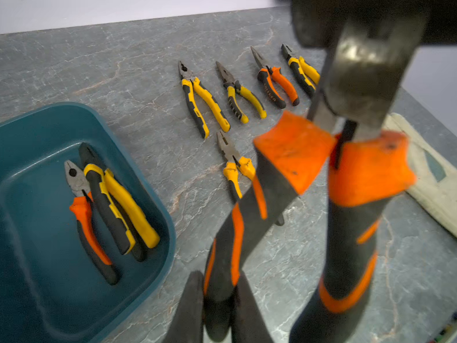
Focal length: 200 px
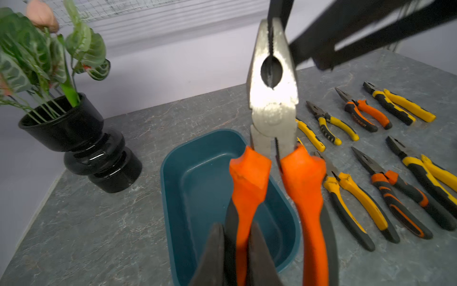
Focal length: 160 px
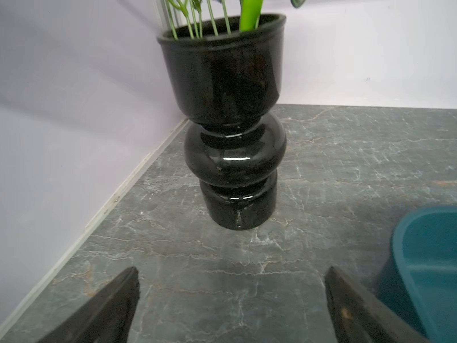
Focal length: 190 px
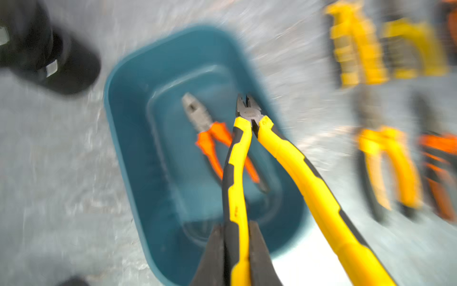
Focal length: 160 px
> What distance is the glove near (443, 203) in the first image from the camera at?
Approximately 34.2 centimetres.
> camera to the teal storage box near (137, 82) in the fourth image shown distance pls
Approximately 21.2 centimetres.
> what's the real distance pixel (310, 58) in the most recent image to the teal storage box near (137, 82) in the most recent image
Approximately 25.0 centimetres.
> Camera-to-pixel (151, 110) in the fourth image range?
Approximately 23.7 centimetres.
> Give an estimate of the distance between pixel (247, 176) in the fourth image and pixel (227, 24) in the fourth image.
Approximately 23.0 centimetres.
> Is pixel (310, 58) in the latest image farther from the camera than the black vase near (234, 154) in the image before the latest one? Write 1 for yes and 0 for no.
1
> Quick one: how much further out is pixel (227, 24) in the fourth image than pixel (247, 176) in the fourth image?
Approximately 4.7 centimetres.
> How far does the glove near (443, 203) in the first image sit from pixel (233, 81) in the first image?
Approximately 39.5 centimetres.
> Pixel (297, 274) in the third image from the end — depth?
Approximately 22.1 centimetres.
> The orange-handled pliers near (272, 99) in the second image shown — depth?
Approximately 7.4 centimetres.
